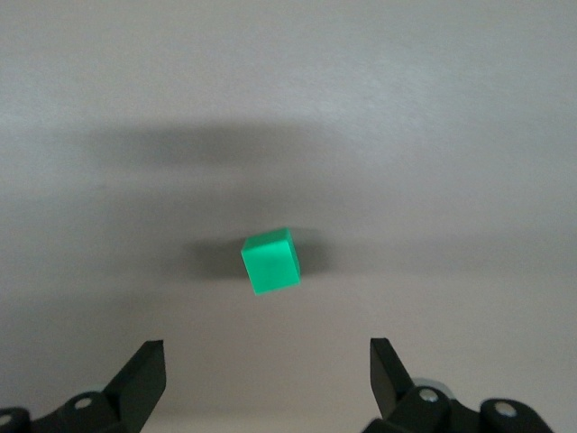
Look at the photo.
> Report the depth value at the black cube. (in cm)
The camera can't see the black cube from here.
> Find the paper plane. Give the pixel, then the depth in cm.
I can't spot any paper plane.
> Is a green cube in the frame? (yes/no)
Yes.
